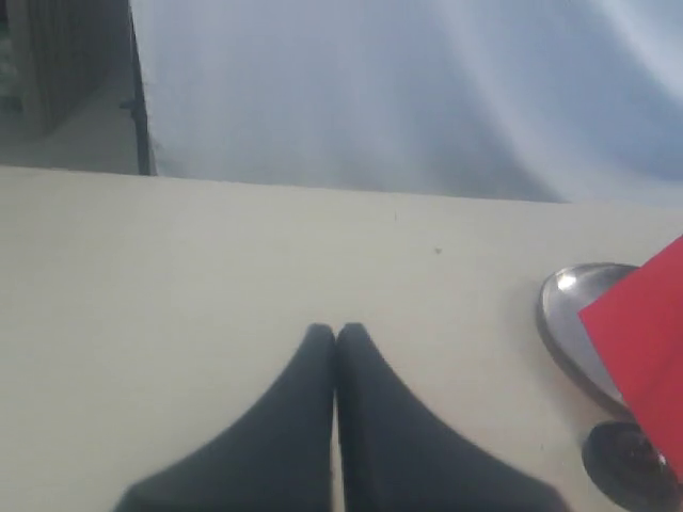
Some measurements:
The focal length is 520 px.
Query: Tell me the distance from the camera to the spot at x=52, y=105. Give it in cm.
Result: 260.5 centimeters
Query: The spot at x=217, y=233 nearer to the lens than the spot at x=69, y=109?
Result: yes
Query: closer one? the spot at x=553, y=290 / the spot at x=570, y=171
Result: the spot at x=553, y=290
Query: Taking the spot at x=104, y=262 as the reference, how far behind it is the spot at x=131, y=100 in depth? Give it in cm.
Result: 55.9 centimeters
Query: how far apart the spot at x=217, y=233 and the spot at x=570, y=171
Give it in cm.
Result: 92.9 centimeters
